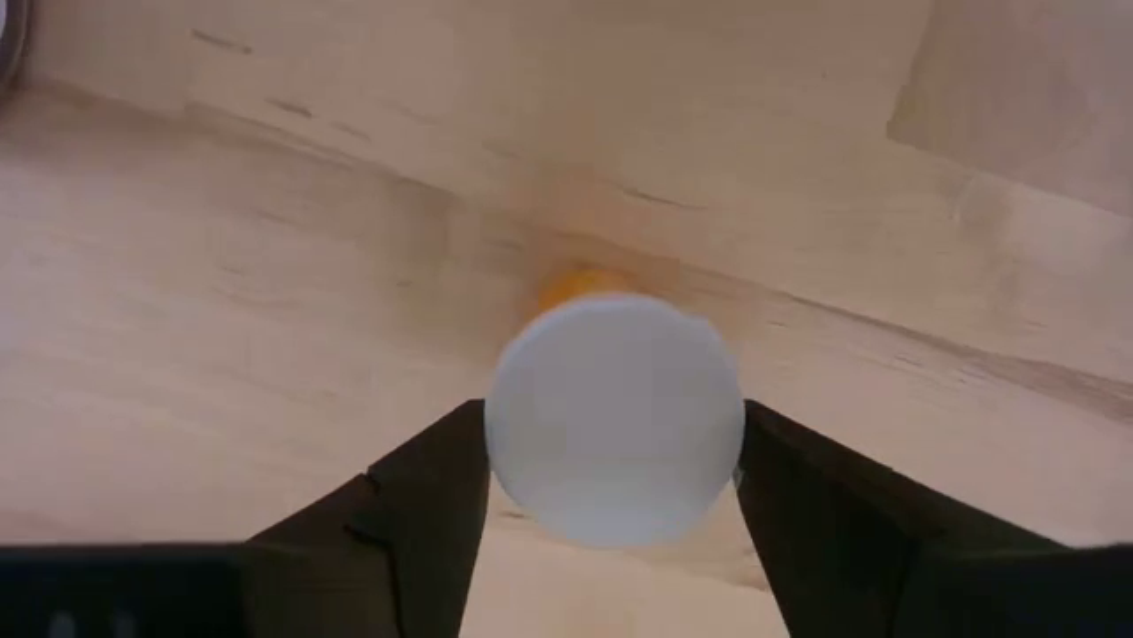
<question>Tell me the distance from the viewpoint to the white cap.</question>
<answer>9.6 cm</answer>
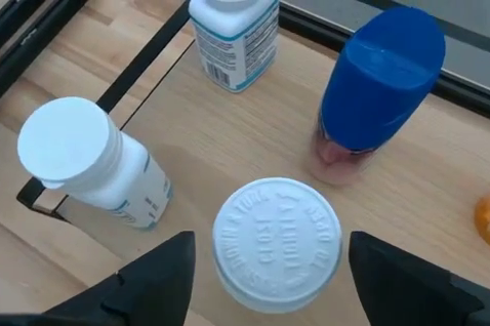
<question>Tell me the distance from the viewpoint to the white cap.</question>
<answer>10.6 cm</answer>
